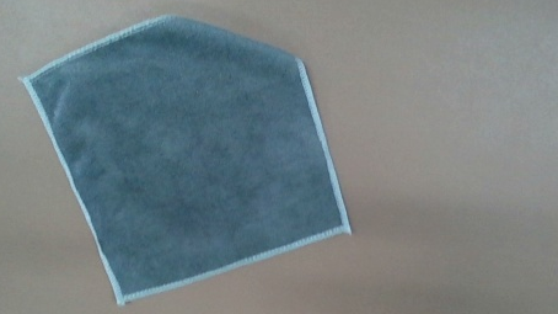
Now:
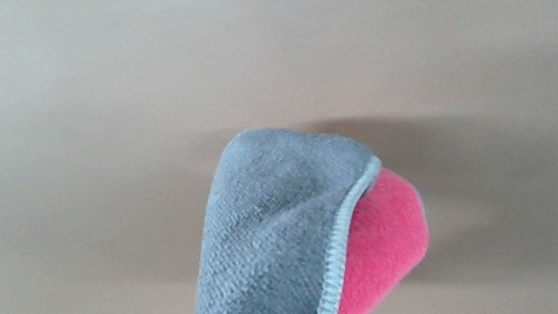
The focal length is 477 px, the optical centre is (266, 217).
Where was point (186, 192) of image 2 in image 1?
out of view
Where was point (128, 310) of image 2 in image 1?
out of view
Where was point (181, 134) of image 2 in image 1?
out of view
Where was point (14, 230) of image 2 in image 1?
out of view
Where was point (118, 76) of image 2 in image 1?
out of view
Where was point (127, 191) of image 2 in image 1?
out of view
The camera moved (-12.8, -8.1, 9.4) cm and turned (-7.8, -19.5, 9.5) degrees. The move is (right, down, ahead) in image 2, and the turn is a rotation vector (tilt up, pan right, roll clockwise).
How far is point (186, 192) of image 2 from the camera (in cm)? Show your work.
Same point in image 1: out of view, so can't triangulate
Depth: about 41.7 cm
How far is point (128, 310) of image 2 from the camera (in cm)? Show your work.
Same point in image 1: out of view, so can't triangulate
Depth: about 49.2 cm
